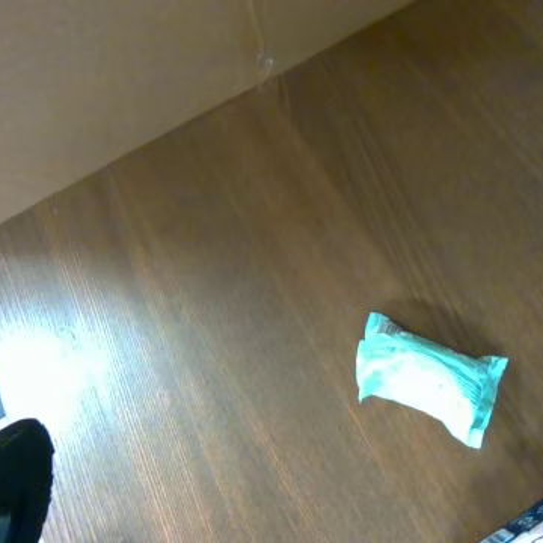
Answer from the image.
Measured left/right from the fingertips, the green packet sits 0.07 m to the right.
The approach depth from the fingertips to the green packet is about 0.24 m.
